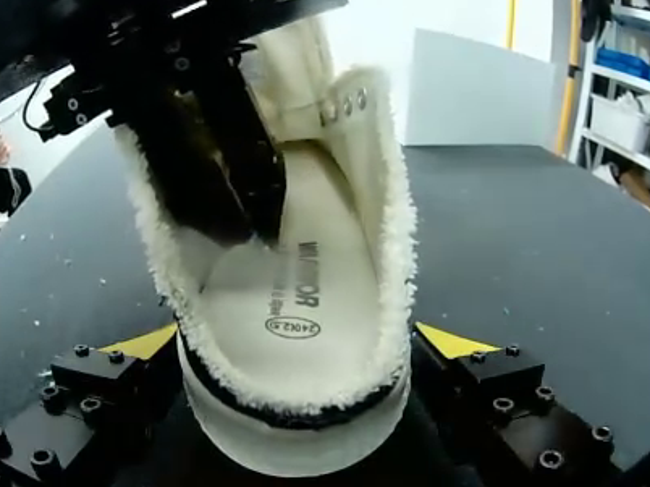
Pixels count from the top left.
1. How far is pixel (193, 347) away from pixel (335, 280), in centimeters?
6.3
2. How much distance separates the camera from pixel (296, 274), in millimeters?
133
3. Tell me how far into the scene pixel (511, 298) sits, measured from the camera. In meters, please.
0.164
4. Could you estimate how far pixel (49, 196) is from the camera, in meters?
0.232
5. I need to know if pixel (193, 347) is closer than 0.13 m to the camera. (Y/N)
Y.
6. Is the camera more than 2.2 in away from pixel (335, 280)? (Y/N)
Y.
